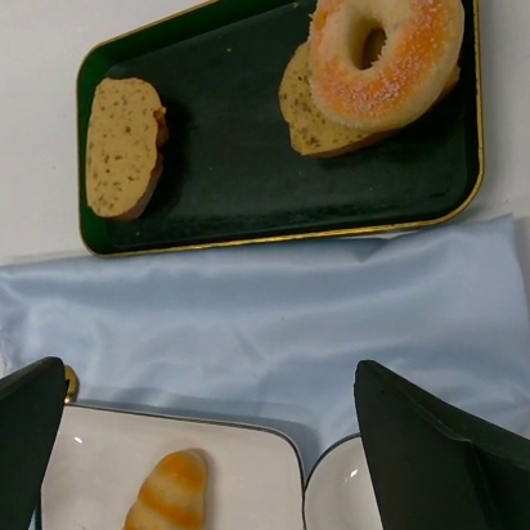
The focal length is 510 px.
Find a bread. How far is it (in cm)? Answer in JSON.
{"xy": [129, 129], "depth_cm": 40.0}
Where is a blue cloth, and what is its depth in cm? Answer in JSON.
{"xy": [248, 333], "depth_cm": 36.9}
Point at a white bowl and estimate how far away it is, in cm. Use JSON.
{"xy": [342, 524], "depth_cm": 32.0}
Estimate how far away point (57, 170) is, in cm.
48.0
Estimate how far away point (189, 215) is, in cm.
40.1
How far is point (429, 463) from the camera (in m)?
0.091
